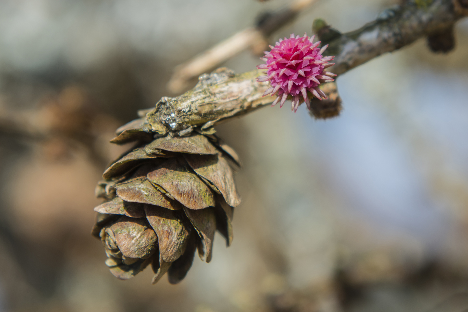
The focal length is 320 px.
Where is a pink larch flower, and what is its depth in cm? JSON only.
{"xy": [296, 70], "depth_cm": 4.8}
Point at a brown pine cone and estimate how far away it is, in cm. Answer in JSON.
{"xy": [165, 200], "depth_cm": 5.4}
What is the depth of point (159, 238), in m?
0.05
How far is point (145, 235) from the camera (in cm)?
5.5
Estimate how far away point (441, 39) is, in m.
0.07
